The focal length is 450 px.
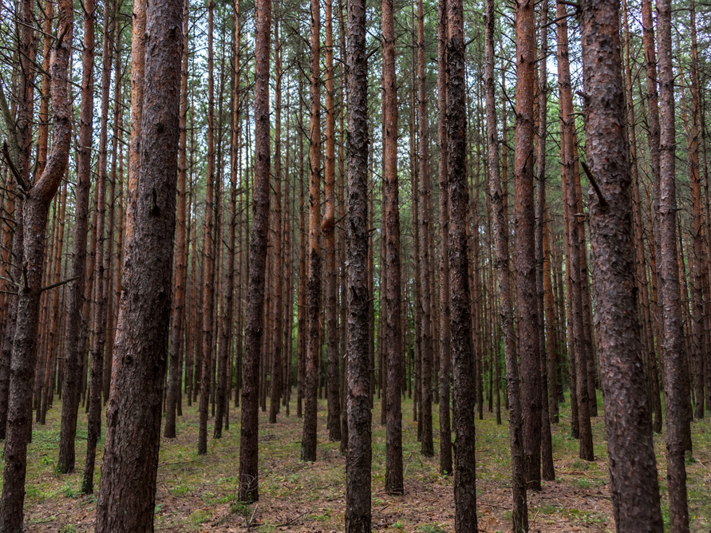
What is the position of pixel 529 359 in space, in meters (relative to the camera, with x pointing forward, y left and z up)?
(6.45, -2.50, -1.33)

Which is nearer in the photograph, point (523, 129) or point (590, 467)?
point (523, 129)

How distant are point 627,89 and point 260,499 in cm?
1281

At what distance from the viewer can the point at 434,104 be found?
1596 cm

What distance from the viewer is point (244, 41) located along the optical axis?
46.8ft

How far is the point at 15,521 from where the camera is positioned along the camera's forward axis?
444 centimetres

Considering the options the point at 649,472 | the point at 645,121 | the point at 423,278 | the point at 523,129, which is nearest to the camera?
the point at 649,472

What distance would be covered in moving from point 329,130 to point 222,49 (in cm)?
615

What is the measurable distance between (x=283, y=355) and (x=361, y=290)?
17.1 m

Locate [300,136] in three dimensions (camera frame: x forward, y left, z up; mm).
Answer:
(16528, 2017, 4782)

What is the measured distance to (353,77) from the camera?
5.10 metres

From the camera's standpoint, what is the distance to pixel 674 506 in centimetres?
459

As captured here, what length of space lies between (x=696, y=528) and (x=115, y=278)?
16.3m

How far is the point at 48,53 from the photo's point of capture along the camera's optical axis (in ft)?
27.9

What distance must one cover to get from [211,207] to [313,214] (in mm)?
3114

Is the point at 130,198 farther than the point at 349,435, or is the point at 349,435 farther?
the point at 130,198

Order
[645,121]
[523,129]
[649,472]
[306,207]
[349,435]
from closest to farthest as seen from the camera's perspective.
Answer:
1. [649,472]
2. [349,435]
3. [523,129]
4. [645,121]
5. [306,207]

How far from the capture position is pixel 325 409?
53.7 feet

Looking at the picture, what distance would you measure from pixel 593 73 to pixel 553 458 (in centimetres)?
833

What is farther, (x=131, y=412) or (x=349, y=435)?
(x=349, y=435)

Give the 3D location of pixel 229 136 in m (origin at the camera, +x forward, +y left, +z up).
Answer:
(18.96, 5.29, 5.45)

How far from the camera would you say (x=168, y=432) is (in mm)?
10943

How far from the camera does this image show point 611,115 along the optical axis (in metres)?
3.05
